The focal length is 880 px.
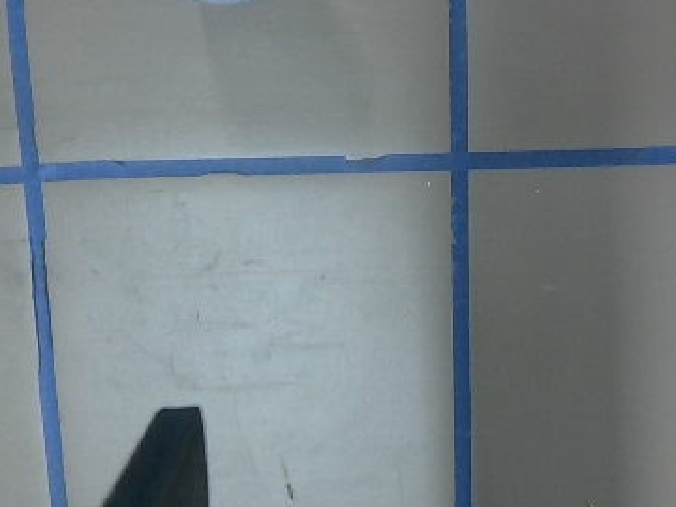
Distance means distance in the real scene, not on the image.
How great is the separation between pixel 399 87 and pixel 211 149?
110 mm

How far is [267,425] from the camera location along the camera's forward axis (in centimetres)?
52.4

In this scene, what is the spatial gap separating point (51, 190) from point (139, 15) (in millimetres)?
110

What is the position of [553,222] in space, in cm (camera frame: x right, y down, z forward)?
(12.1, -1.7, 48.6)

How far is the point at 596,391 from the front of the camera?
50.4 centimetres

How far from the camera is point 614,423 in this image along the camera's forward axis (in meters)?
0.51

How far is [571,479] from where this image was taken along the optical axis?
0.52 metres

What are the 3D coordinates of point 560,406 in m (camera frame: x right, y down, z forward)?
(0.129, 0.089, 0.508)

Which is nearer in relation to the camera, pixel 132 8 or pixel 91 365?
pixel 132 8

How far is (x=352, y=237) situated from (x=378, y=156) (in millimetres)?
48

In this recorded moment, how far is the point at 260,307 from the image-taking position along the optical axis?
50.9 centimetres

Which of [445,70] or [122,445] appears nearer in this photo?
[445,70]

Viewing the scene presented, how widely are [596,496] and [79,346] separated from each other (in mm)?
314

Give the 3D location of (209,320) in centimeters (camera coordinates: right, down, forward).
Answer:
(-7.3, 3.8, 51.3)

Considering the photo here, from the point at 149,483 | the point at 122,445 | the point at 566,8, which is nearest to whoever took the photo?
the point at 149,483

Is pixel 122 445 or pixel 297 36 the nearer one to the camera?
pixel 297 36

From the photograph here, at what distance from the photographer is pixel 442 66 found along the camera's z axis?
473 mm

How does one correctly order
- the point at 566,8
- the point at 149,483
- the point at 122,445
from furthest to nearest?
the point at 122,445
the point at 566,8
the point at 149,483

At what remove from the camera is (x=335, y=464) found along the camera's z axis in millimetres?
525

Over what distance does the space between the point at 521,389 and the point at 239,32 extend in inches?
10.12

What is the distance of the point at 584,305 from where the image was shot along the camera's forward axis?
0.49 m

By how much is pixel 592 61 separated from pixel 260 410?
274 millimetres

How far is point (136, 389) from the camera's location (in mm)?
525
